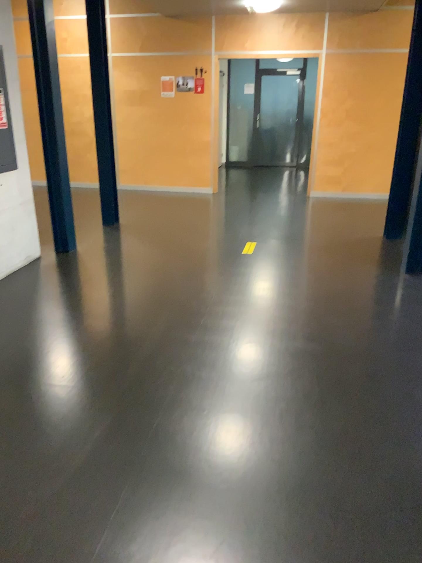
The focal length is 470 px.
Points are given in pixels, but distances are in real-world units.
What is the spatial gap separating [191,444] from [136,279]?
2.06m

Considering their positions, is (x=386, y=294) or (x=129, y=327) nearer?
(x=129, y=327)

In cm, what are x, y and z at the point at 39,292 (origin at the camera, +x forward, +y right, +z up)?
(365, -134, -13)

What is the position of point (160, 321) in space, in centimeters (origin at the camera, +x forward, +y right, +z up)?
(319, -34, -31)

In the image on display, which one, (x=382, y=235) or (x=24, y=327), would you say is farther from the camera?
(x=382, y=235)

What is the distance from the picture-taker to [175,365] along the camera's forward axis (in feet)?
8.63

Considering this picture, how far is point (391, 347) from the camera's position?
9.06ft

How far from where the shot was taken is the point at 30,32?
393 centimetres

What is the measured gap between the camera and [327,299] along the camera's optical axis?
11.4ft

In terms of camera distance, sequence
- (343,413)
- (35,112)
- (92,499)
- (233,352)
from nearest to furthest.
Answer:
(92,499) → (343,413) → (233,352) → (35,112)

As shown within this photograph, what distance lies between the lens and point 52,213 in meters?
4.47

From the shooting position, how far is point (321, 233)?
4.99 meters

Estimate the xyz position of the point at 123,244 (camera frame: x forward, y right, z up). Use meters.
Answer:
(4.60, -0.86, 0.31)

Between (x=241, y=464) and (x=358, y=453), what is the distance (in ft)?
1.67

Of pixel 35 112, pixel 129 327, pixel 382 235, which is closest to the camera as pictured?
pixel 129 327

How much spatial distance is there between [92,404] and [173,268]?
195 cm

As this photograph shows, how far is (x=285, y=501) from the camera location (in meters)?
1.72

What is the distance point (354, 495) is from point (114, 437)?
3.32 ft

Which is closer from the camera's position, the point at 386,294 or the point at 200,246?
the point at 386,294

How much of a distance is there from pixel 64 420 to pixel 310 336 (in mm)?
1588

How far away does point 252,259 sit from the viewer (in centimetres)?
429

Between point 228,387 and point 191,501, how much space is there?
762 mm

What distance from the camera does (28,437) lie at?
2.03 metres
